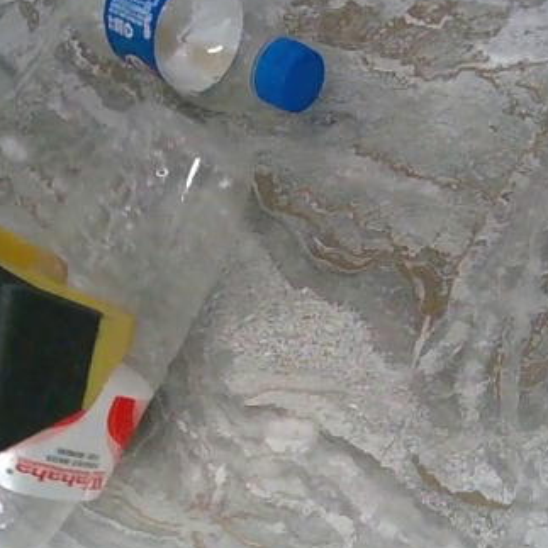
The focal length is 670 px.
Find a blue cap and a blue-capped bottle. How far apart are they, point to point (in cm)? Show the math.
Blue cap: pixel (287, 75), depth ≈ 29.0 cm
Blue-capped bottle: pixel (204, 29), depth ≈ 30.8 cm
Difference across the image ≈ 4.8 cm
Depth difference = 30.8 - 29.0 = 1.8 cm
Distance = √(difference across the image² + depth difference²) = √(4.8² + 1.8²) = 5.1 cm
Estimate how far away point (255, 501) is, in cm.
28.0
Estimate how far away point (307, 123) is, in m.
0.326
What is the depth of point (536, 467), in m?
0.238
